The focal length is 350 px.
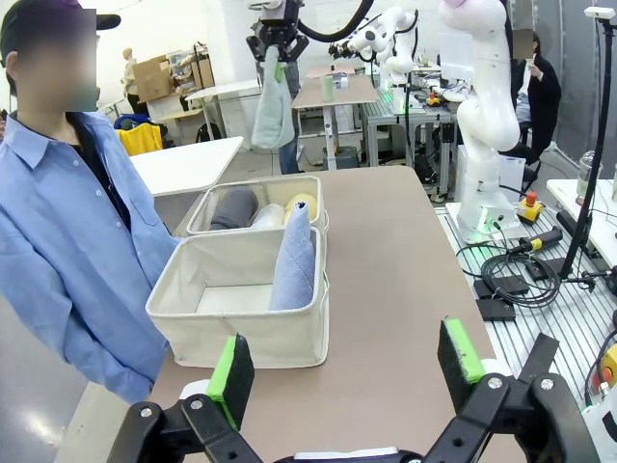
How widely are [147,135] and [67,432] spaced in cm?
216.1

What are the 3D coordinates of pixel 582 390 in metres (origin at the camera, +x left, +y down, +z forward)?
(-0.587, 0.329, 0.525)

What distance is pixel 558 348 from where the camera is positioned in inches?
24.88

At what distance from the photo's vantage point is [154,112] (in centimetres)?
387.8

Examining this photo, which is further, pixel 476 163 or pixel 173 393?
pixel 476 163

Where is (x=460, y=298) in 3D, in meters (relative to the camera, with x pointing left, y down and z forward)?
(-0.300, 0.123, 0.635)

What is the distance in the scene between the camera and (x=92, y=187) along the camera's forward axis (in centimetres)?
60.1

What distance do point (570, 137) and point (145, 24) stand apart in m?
5.28

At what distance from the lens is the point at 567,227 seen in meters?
0.96

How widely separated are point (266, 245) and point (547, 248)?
84.7 centimetres

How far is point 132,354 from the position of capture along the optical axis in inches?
27.75

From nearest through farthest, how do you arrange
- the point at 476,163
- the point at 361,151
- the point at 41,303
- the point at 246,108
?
1. the point at 41,303
2. the point at 476,163
3. the point at 361,151
4. the point at 246,108

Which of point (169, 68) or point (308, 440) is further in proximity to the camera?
point (169, 68)

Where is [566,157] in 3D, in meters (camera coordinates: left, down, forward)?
(-2.946, -0.891, 3.142)

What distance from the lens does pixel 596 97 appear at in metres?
2.44

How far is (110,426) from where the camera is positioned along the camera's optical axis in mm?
1318

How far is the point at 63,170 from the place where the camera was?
0.54 m

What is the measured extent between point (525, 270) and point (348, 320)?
23.07 inches

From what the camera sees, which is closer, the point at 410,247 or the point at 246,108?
the point at 410,247

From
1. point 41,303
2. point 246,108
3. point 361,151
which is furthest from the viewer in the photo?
point 246,108

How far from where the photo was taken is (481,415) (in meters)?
0.07

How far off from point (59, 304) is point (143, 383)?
0.30 m

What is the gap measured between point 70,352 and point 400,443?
0.65 meters
